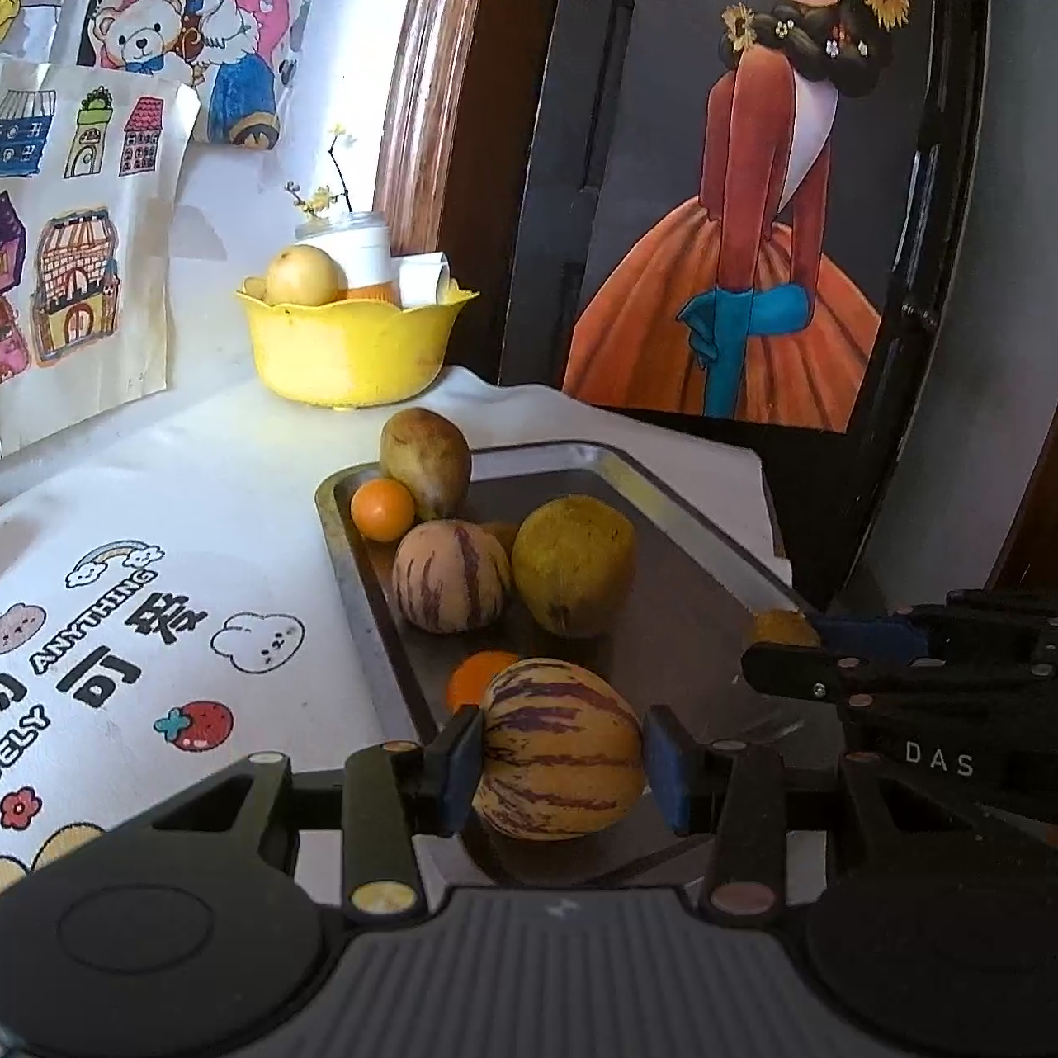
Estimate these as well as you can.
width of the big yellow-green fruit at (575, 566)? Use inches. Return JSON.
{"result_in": 2.0}
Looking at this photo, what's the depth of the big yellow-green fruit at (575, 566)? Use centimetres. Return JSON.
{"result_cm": 24.3}
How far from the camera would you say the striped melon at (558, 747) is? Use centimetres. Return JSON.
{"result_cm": 14.7}
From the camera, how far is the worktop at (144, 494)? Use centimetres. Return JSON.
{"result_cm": 31.8}
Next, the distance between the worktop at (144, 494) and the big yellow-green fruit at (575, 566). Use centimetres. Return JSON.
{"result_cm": 28.2}
